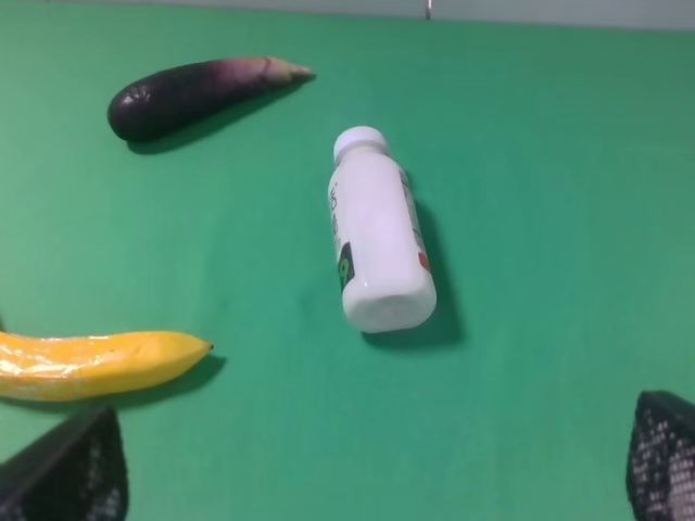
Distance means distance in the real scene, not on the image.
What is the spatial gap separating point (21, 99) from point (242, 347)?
1.128 feet

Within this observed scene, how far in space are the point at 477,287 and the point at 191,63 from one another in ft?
1.004

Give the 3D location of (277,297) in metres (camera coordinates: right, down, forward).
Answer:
(-0.048, 0.024, 0.439)

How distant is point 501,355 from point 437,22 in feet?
1.191

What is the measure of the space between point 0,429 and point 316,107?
1.099 feet

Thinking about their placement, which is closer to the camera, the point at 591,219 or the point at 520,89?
the point at 591,219

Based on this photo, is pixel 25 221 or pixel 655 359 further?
pixel 25 221

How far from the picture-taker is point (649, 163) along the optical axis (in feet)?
1.620

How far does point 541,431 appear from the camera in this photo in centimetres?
36.6

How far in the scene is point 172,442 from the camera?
0.381 metres

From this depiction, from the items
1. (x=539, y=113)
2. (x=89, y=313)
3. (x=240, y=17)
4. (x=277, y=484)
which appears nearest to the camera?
(x=277, y=484)

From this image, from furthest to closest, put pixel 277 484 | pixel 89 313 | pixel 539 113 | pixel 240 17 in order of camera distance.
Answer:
pixel 240 17 → pixel 539 113 → pixel 89 313 → pixel 277 484

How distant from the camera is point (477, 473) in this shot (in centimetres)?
35.5

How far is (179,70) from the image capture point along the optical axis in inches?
21.29

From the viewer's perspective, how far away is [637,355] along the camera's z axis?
0.392 meters

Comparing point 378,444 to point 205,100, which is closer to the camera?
point 378,444

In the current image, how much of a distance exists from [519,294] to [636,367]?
80mm

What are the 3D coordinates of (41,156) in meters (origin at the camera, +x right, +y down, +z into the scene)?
(-0.249, -0.085, 0.541)

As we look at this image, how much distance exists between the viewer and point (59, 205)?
1.661ft

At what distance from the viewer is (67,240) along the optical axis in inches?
19.05

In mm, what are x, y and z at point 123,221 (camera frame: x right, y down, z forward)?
(-167, -30, 492)

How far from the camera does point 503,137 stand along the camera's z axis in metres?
0.522

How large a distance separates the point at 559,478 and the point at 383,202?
19.0cm
